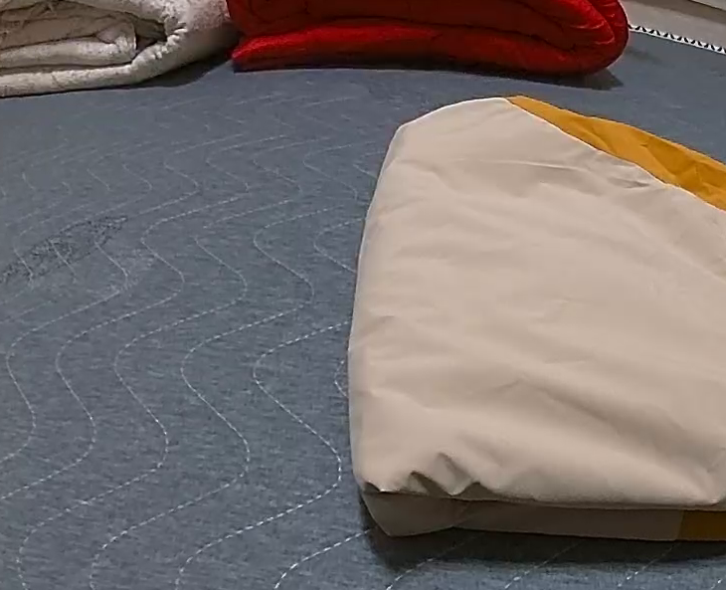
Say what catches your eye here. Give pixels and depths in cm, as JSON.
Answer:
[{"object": "grey mattress", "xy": [65, 456], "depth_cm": 33.7}, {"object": "cream-and-yellow garment", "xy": [593, 326], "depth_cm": 30.0}]

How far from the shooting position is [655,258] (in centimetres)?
35.8

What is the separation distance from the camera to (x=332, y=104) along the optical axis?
0.740 m

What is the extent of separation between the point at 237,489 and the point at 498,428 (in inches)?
5.92

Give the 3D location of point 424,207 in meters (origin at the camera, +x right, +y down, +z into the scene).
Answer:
(0.037, -0.056, 0.390)

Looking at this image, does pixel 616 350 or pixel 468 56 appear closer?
pixel 616 350

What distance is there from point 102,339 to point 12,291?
133 mm

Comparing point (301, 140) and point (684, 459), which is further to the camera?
point (301, 140)

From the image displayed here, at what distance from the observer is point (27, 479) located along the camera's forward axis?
1.059 ft

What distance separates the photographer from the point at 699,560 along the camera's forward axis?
265 millimetres

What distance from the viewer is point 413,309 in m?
0.317

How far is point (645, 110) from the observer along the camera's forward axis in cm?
76.8

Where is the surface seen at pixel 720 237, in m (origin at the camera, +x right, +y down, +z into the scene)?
(0.251, -0.052, 0.387)

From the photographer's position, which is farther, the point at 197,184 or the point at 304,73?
the point at 304,73

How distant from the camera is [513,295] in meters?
0.321

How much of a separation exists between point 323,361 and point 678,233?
259mm

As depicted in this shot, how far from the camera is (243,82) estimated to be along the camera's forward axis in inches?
32.71

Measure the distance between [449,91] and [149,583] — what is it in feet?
2.257
